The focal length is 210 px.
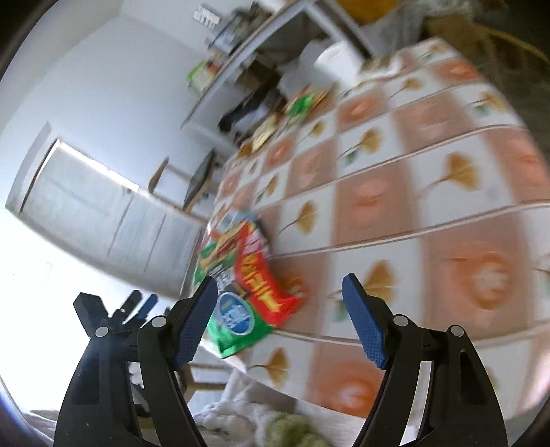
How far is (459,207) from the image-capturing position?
0.434 feet

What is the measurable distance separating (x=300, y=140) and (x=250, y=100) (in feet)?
3.346

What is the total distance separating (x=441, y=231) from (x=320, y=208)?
0.500ft

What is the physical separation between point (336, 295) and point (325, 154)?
0.211 metres

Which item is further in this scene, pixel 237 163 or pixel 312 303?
pixel 237 163

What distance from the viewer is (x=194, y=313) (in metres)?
0.081

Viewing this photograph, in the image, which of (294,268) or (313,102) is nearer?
(294,268)

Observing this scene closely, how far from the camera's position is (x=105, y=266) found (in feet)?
4.468

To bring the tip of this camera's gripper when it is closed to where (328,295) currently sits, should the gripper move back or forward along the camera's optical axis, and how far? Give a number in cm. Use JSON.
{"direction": "forward", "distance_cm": 7.0}

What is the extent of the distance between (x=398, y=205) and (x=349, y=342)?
0.136 m

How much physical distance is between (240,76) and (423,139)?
5.960 ft

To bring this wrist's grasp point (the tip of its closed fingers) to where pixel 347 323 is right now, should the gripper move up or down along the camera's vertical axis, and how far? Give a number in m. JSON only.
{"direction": "down", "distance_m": 0.049}

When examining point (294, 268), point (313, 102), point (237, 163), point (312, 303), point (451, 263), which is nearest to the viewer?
point (451, 263)

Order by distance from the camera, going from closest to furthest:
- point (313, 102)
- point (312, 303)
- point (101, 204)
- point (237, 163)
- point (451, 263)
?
point (451, 263)
point (312, 303)
point (313, 102)
point (237, 163)
point (101, 204)

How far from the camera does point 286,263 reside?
0.266m

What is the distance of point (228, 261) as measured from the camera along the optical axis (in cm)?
26.9

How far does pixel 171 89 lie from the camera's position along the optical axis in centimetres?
152.5

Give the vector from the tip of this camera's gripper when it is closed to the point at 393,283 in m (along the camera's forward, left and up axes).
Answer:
(0.027, -0.093, -0.011)

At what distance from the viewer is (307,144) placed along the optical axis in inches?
14.13

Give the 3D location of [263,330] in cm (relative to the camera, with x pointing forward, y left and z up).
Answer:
(22.1, 2.0, -11.8)

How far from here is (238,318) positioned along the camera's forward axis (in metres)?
0.222

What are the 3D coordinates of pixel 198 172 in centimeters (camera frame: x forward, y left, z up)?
(147.3, 62.2, 41.7)

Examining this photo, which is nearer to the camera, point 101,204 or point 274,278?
point 274,278

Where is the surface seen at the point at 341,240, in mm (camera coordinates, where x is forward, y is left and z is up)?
(219, -64, -14)

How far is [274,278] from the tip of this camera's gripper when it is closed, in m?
0.143

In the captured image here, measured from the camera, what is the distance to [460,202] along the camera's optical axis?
132 millimetres

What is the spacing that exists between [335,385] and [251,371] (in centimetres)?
11.9
